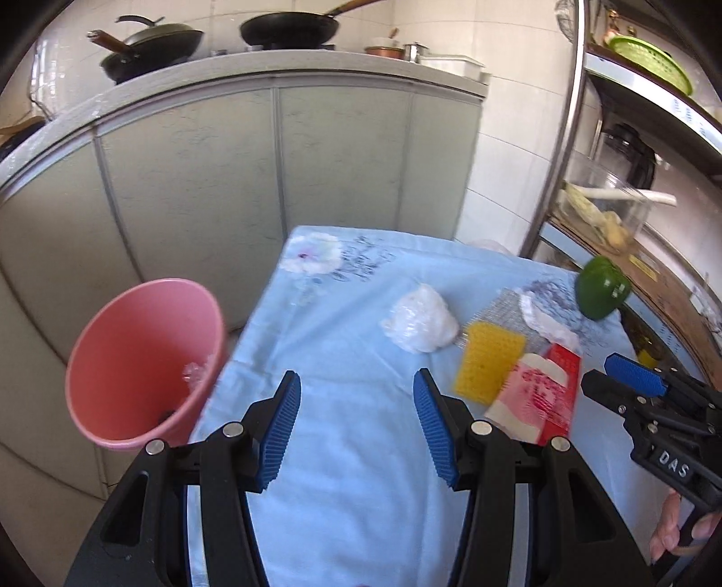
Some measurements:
How far apart, point to point, are the yellow sponge at [489, 361] and the metal shelf rack at [558, 164]?
A) 236mm
B) 449mm
=> B)
Okay, the yellow sponge at [489, 361] versus the light blue tablecloth at [352, 451]: which one's closer to the camera?
A) the light blue tablecloth
B) the yellow sponge
=> A)
What is the distance between the camera and the crumpled white plastic wad at [419, 320]?
A) 415mm
B) 224mm
=> B)
I'd like the distance from the camera to the pink bin at [135, 361].
A) 2211mm
B) 1133mm
C) 298mm
D) 581mm
=> C)
How far is the metal shelf rack at [558, 164] from where the picture was taken?
A) 385mm
B) 1237mm
C) 690mm
D) 215mm
=> A)
Need the farther of point [186, 405] and point [316, 148] from the camera.
A) point [316, 148]
B) point [186, 405]
=> A)
Give an estimate of the distance between the crumpled white plastic wad at [419, 320] and the white tissue at [546, 323].
A) 240mm
B) 168mm
C) 118mm
=> B)
